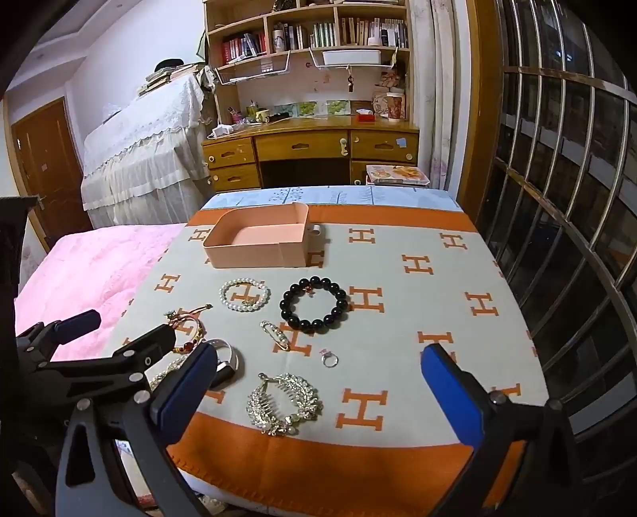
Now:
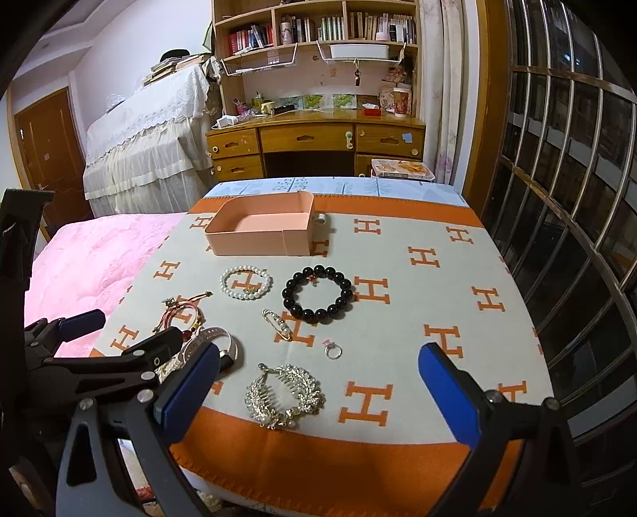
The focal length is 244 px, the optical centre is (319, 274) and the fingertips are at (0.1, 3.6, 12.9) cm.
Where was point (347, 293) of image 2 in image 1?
[342, 303]
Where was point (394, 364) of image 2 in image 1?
[389, 370]
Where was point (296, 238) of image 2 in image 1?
[292, 250]
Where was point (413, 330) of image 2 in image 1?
[407, 337]
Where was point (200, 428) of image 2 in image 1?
[205, 435]
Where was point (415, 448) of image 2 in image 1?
[412, 450]
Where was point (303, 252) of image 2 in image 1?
[300, 263]
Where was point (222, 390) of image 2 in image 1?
[224, 399]
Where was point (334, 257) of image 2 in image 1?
[330, 268]
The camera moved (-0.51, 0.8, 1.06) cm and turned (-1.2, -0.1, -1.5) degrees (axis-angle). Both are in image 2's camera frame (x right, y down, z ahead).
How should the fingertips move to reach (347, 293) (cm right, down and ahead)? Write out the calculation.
Same point in image 1: (342, 303)
Lens distortion: small
With the camera's turn undone = (342, 303) rotated by (1.2, 0.1, 1.5) degrees = (342, 298)
Parallax in x = 342 - 347 = -5 px, too small to triangulate
Depth by eye ≈ 29.9 cm
Right of the camera = (x - centre x) * depth / focal length = (347 - 319) * 29.9 / 244 = 3.4 cm
Down from the camera = (y - centre y) * depth / focal length = (293 - 274) * 29.9 / 244 = 2.3 cm
From the fingertips = (right, down, depth) - fingertips = (3.4, 2.3, 29.9) - (0.1, 3.6, 12.9) = (3.3, -1.3, 17.0) cm
Between the fingers? no
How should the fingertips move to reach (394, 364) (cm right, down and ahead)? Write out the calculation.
Same point in image 1: (389, 370)
Lens distortion: small
With the camera's turn undone = (389, 370) rotated by (1.2, 0.1, 1.5) degrees = (386, 366)
Parallax in x = 386 - 394 = -8 px, too small to triangulate
Depth by eye ≈ 23.8 cm
Right of the camera ≈ 8.0 cm
Down from the camera ≈ 9.6 cm
From the fingertips = (right, down, depth) - fingertips = (8.0, 9.6, 23.8) - (0.1, 3.6, 12.9) = (7.9, 6.0, 10.9) cm
Between the fingers? no
